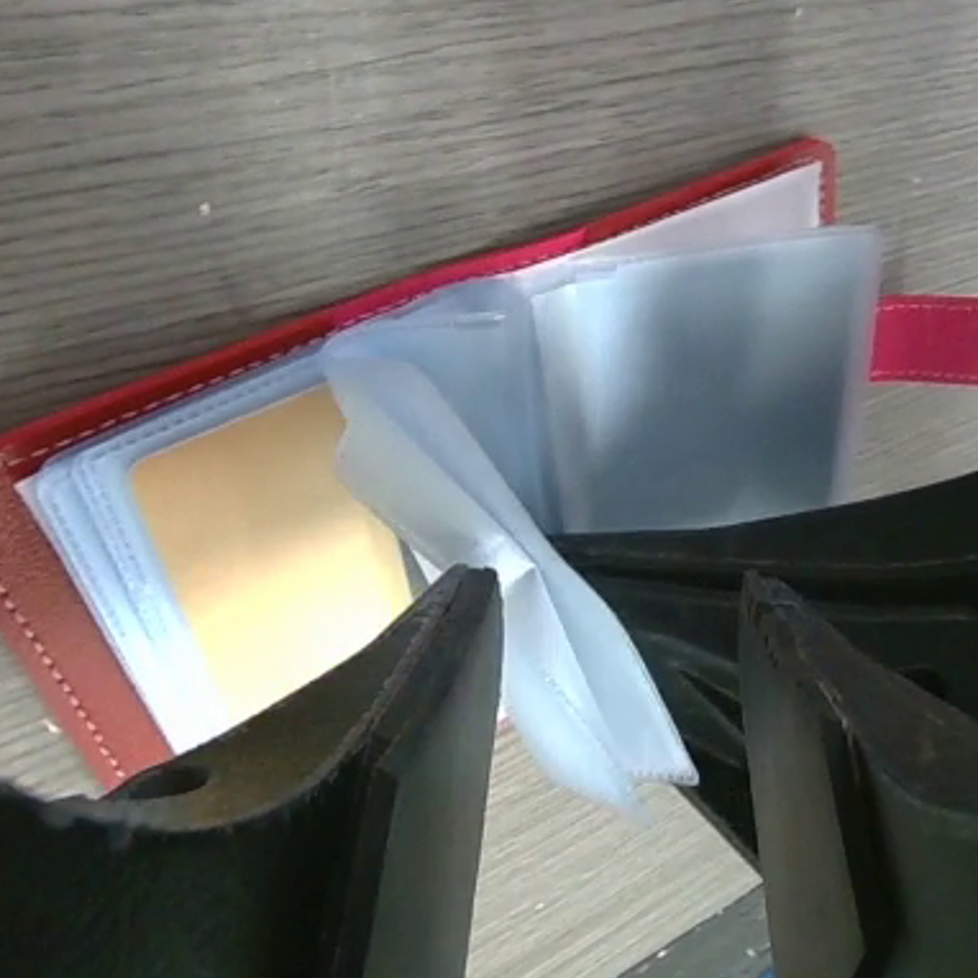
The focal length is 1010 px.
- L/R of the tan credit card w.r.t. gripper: Left
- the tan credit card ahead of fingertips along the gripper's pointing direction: 1.0 centimetres
